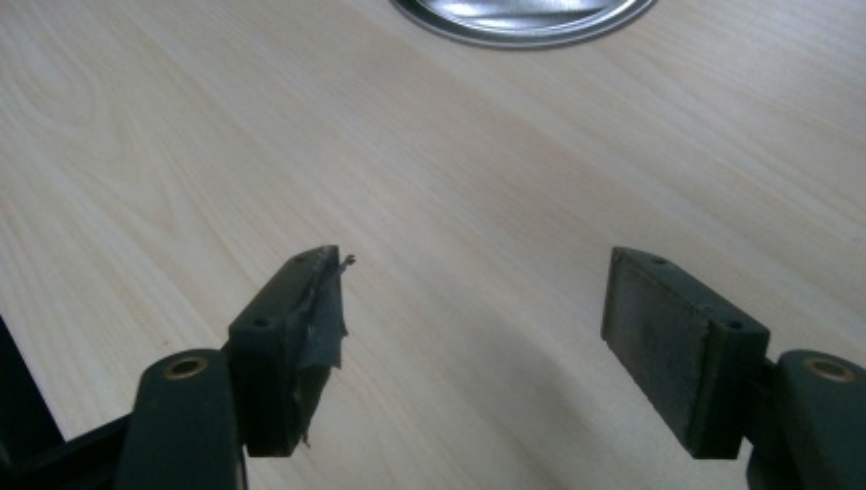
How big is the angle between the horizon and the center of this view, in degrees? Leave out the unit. 63
